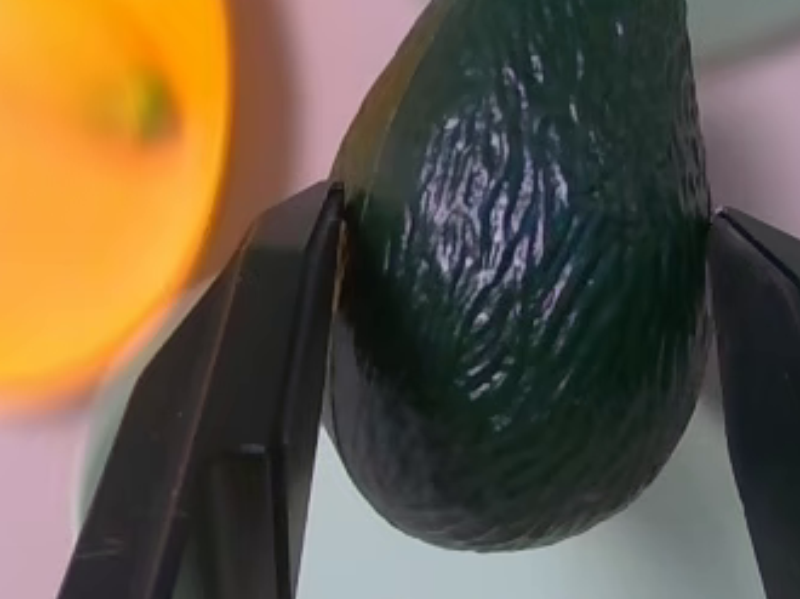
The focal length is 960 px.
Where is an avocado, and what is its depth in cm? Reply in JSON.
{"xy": [522, 340], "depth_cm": 11.1}
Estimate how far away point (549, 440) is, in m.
0.113
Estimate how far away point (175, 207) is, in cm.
24.0
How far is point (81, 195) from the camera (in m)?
0.261
